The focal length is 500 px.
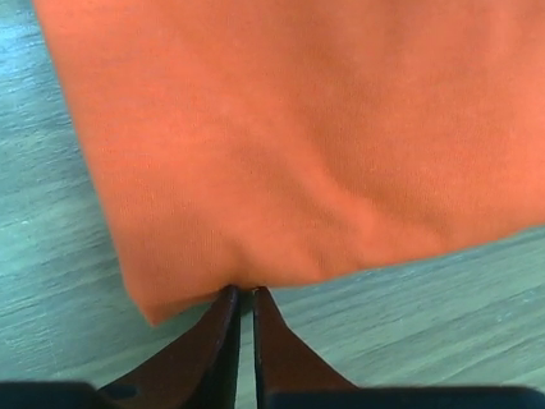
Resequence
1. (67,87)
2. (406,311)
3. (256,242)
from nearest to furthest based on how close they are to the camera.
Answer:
(67,87) < (256,242) < (406,311)

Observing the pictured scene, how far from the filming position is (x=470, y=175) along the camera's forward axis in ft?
0.504

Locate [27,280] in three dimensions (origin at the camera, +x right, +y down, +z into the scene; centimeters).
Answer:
(-6.7, 2.1, 13.4)

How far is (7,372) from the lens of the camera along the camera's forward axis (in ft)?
0.457

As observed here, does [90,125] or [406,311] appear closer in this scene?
[90,125]

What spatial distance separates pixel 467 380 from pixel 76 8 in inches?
6.99

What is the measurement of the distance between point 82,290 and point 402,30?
11.4cm

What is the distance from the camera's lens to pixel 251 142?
138 mm

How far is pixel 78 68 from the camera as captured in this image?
0.122m

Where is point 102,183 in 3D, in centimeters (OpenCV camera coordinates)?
(-4.4, -0.5, 13.1)

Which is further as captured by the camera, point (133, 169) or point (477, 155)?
point (477, 155)

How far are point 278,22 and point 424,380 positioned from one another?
0.437ft

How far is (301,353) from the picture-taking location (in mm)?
93

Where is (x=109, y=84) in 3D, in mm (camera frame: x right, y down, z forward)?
(-40, -29, 125)

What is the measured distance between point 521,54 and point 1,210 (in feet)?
0.497

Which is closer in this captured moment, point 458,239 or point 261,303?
point 261,303

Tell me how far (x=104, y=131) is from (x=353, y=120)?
6.7 cm

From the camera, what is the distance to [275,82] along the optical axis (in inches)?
5.34

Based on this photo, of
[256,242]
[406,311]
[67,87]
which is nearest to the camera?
[67,87]

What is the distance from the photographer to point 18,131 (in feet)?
0.406

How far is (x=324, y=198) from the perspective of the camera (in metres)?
0.147

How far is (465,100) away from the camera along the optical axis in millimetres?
149

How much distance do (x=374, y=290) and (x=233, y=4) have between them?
9.6cm
